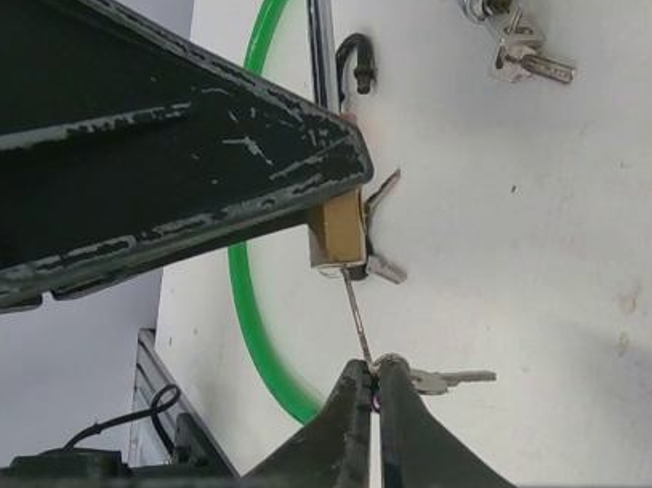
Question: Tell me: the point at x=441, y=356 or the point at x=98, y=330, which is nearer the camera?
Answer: the point at x=441, y=356

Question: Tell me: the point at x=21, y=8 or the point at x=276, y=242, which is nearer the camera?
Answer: the point at x=21, y=8

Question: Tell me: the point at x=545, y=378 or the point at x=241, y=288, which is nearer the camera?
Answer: the point at x=545, y=378

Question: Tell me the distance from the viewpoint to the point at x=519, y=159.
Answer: approx. 22.6 cm

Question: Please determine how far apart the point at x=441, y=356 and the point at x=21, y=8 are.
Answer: approx. 19.1 cm

